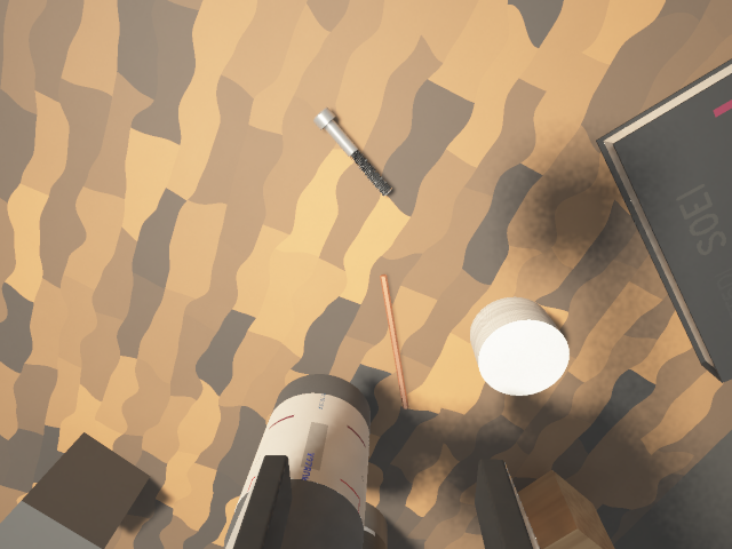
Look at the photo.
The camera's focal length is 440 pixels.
**Estimate the true distance between the cylinder @ 518,347 and pixel 620,353. [centimetres] Format: JSON**
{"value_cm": 6.0}

**What's the camera's distance to the bolt @ 350,149 in centimetres? Format: JSON**
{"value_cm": 16.6}

**Which one's nearer, the cube @ 562,516 or the cylinder @ 518,347? Format: JSON**
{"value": "cylinder"}

